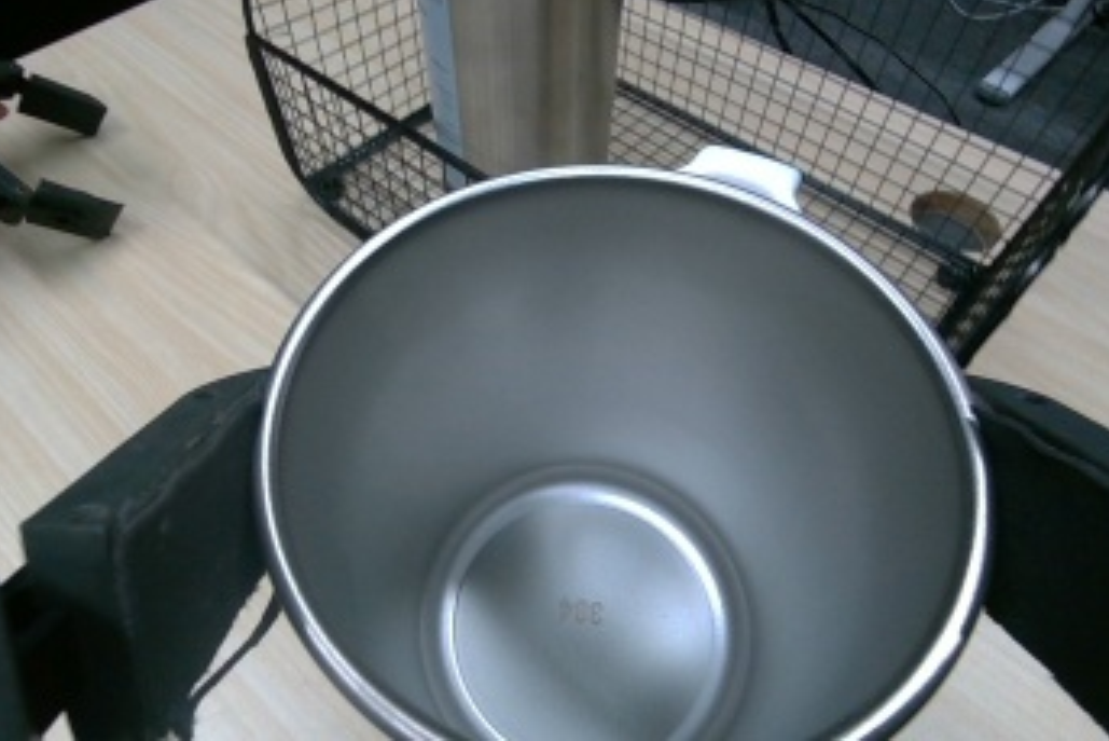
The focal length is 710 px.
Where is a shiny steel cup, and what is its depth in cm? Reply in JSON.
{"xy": [622, 483], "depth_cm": 12.8}
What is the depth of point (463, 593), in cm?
11.6
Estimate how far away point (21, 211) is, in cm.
34.0
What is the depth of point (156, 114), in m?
0.448
